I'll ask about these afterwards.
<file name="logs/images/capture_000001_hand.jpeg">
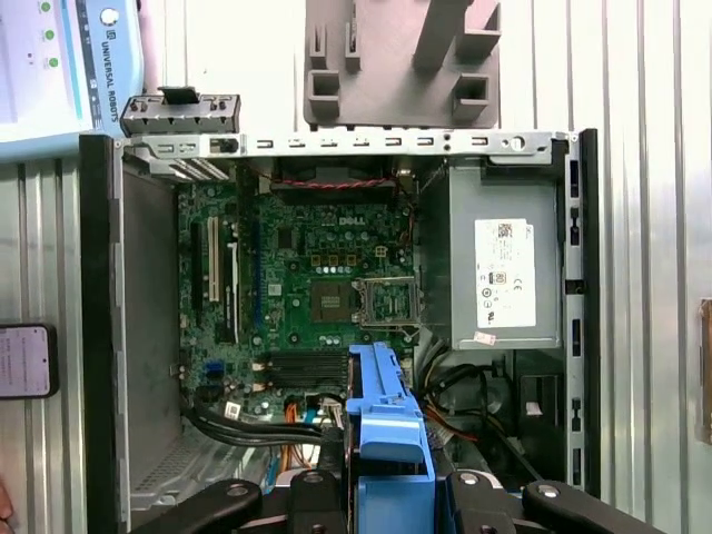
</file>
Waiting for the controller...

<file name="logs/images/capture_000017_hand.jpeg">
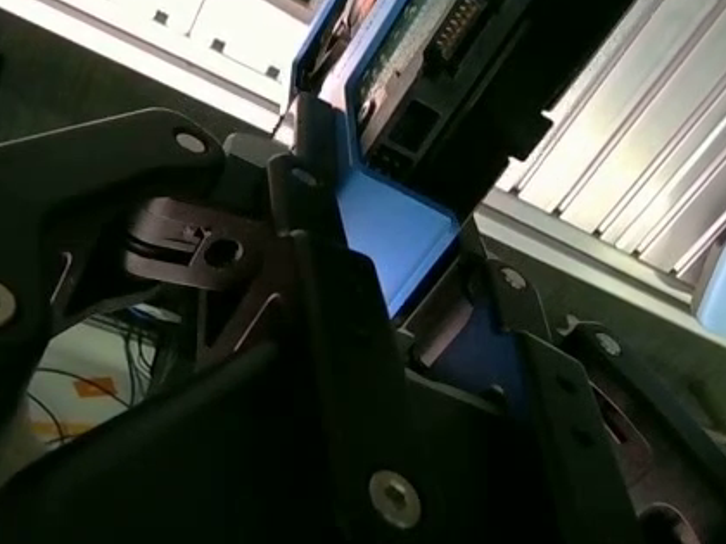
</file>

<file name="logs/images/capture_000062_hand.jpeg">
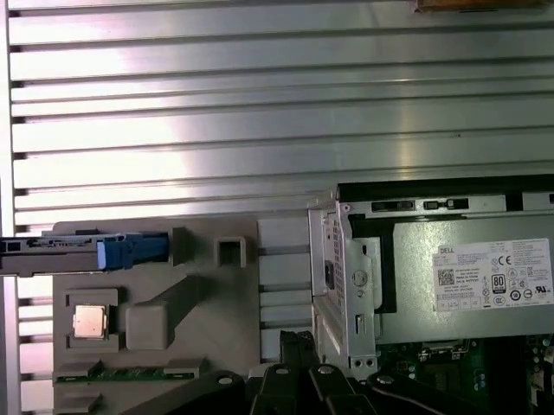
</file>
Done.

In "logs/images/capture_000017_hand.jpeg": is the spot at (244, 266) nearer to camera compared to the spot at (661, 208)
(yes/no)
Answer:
yes
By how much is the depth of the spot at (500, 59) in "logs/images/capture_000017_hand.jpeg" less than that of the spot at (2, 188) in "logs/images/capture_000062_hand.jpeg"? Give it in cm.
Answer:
25.4 cm
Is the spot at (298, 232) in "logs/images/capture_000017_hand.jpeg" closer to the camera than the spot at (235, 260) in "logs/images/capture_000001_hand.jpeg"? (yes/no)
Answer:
yes
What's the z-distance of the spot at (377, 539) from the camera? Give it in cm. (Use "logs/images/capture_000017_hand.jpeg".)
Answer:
6.5 cm
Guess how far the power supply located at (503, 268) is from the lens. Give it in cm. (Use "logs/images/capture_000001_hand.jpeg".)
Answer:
31.7 cm
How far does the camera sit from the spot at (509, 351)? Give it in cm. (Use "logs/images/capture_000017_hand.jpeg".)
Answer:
10.6 cm
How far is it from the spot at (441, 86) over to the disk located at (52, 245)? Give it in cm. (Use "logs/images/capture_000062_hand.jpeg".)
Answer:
40.3 cm
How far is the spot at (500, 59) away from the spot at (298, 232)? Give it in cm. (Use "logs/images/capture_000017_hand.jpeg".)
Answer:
4.8 cm
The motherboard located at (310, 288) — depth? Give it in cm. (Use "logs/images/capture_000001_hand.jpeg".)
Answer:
45.6 cm
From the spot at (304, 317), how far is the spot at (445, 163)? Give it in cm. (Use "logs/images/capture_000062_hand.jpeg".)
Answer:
23.1 cm
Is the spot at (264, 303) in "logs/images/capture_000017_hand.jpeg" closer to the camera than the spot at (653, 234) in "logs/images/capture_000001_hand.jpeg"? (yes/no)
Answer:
yes
